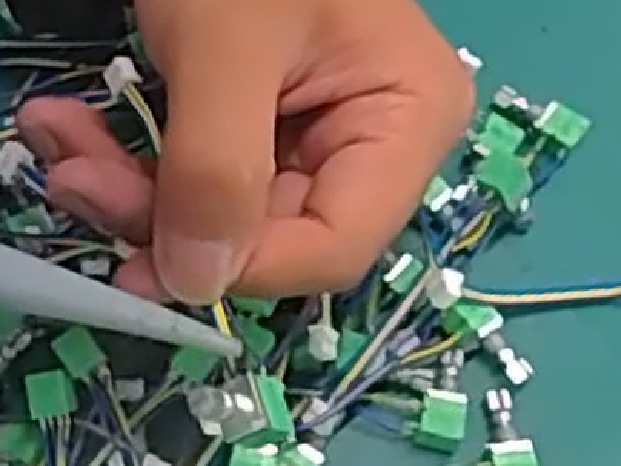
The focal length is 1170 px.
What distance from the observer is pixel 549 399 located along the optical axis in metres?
0.337

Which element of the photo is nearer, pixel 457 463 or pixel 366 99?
pixel 366 99

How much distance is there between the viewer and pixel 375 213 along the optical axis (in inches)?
10.21

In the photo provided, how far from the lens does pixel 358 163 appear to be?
262 millimetres

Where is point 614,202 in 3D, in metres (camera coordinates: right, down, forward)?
(0.090, -0.010, 0.376)

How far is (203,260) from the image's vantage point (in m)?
0.245

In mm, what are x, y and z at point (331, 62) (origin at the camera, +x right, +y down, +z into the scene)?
(4, -38, 262)

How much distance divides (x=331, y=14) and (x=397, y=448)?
134 millimetres

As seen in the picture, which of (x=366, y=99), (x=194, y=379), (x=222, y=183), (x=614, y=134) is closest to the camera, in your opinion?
(x=222, y=183)

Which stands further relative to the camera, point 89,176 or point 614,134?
point 614,134

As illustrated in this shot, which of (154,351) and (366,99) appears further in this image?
(154,351)

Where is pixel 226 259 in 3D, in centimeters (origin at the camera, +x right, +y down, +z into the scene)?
(-1.8, 0.5, 24.5)

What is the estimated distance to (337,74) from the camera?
263mm

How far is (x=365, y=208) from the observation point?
259 millimetres

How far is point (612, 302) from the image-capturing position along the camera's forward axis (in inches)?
13.98

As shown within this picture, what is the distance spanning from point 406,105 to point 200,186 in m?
0.052

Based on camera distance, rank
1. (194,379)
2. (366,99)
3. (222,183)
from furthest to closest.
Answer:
(194,379)
(366,99)
(222,183)

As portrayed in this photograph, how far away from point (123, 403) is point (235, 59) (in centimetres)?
11.5

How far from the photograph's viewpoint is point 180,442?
1.042 feet

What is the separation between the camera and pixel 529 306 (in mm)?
347

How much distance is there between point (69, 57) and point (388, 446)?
152 mm

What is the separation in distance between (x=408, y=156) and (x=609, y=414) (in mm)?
116

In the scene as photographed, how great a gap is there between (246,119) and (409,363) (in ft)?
0.390
